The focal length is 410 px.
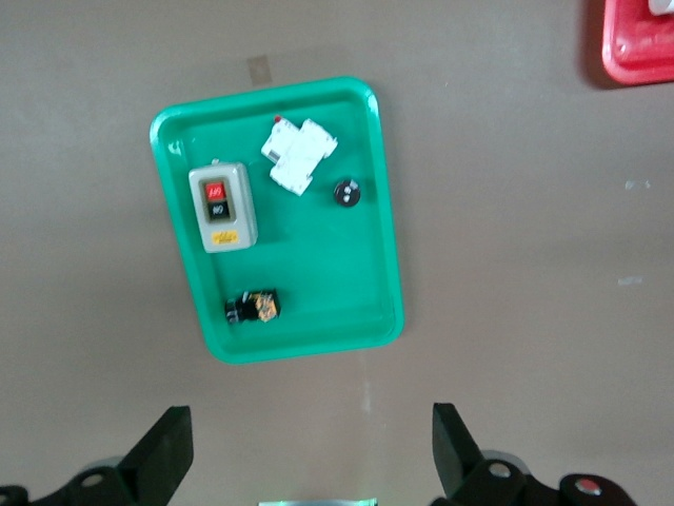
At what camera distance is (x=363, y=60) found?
46.1 cm

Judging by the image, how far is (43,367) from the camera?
588 mm

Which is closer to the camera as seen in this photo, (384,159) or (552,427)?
(384,159)

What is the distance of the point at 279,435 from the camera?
0.617 metres

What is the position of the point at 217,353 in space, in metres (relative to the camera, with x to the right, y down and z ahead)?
(-0.164, 0.128, 0.544)

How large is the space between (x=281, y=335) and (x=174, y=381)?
179mm

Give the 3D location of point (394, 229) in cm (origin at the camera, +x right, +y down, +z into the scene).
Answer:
(6.8, -3.6, 51.8)

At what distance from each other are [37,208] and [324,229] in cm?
36.9

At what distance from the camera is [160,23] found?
0.453 metres

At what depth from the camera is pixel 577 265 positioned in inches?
20.81

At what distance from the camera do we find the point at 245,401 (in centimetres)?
59.9

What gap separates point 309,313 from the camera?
555mm

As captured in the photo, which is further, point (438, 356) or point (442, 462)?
point (438, 356)

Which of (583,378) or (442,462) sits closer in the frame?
(442,462)

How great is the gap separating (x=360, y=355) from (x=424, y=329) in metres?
0.097

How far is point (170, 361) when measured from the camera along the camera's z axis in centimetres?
58.1

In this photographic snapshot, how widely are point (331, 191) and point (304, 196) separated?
0.033 meters

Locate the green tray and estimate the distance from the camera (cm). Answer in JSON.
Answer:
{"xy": [379, 274], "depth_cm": 53.2}
